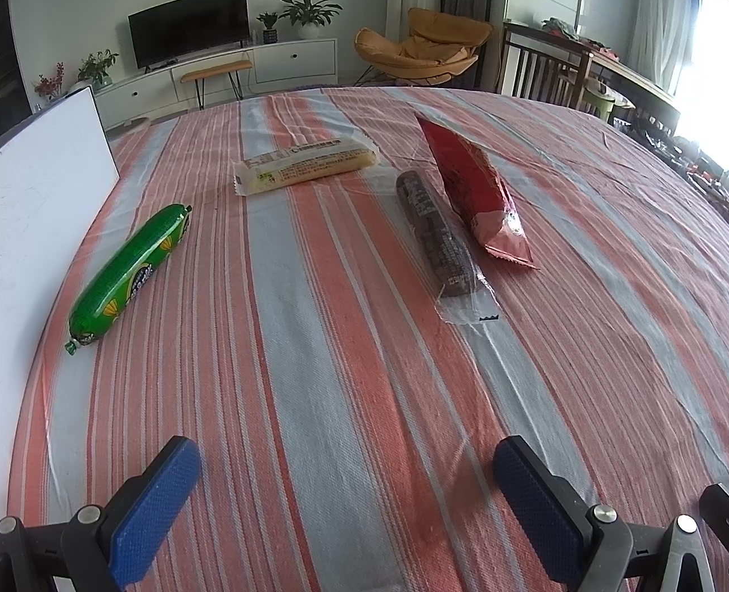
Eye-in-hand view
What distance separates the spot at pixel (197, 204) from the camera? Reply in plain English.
Maybe 0.210m.
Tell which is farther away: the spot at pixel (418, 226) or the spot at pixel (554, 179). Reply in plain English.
Farther: the spot at pixel (554, 179)
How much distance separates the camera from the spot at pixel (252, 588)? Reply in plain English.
0.073m or so.
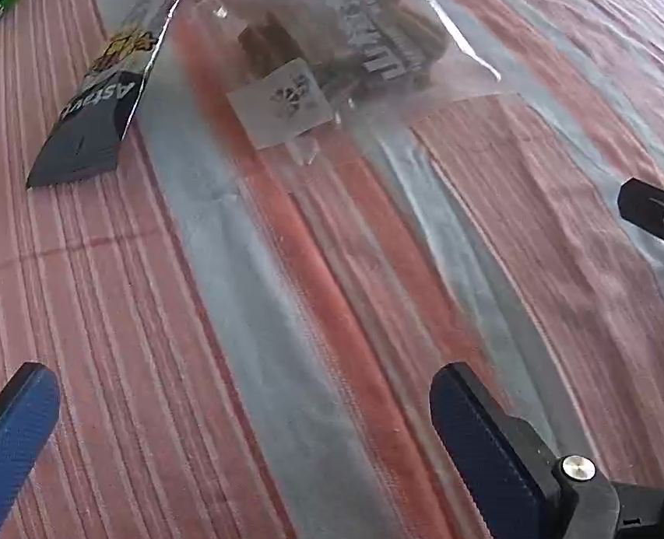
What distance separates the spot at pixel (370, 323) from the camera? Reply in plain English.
Maybe 0.152m.
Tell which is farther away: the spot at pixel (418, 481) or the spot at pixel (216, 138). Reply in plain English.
Farther: the spot at pixel (216, 138)
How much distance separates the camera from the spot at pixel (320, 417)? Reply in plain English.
0.135m or so.
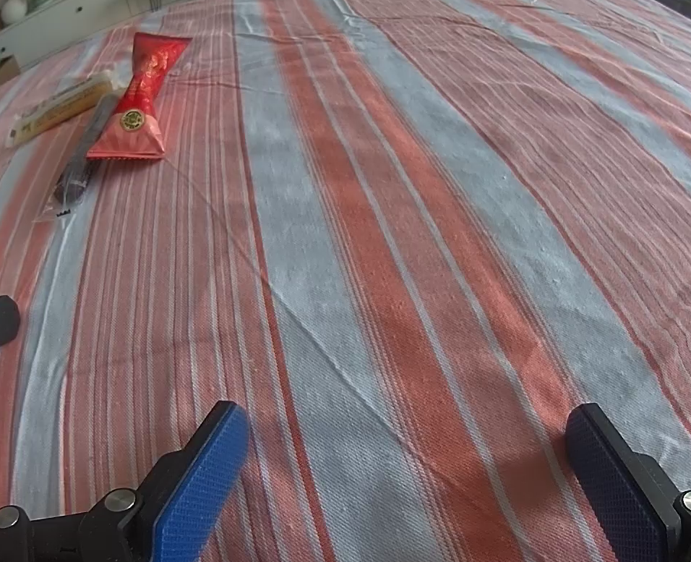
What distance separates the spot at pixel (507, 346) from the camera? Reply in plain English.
Maybe 0.130m.
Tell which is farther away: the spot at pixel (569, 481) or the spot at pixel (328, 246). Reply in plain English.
Farther: the spot at pixel (328, 246)
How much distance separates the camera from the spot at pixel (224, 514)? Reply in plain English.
0.107m or so.
